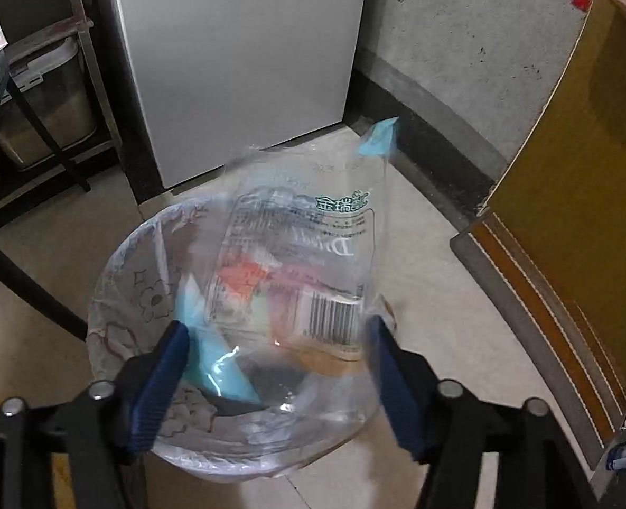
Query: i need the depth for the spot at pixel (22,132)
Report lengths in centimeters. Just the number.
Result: 45.9
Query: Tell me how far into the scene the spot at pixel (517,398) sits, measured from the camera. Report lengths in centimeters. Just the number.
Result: 52.2
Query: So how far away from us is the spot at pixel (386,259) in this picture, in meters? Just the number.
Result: 0.648
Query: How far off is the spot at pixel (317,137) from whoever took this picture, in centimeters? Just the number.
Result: 81.2
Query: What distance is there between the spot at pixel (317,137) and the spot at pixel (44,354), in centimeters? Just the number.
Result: 81.0
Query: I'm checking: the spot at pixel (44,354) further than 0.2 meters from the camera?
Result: Yes
